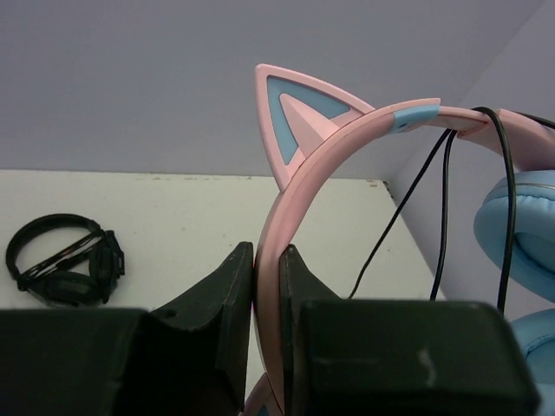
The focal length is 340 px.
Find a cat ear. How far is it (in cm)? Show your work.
Location: (301, 108)
Opposite edges: (256, 69), (321, 143)
Size in pixels = √((321 - 256)² + (143 - 69)²) = 98 px
Real size ≈ 4.0 cm
Depth = focal length · real size / size in pixels = 340 · 4.0 / 98 = 13.9 cm
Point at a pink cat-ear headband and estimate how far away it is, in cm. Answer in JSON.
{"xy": [315, 125], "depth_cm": 13.3}
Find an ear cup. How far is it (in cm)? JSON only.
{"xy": [532, 266], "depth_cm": 17.3}
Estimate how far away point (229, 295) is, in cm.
8.8
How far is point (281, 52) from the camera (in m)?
0.633
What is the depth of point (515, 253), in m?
0.177
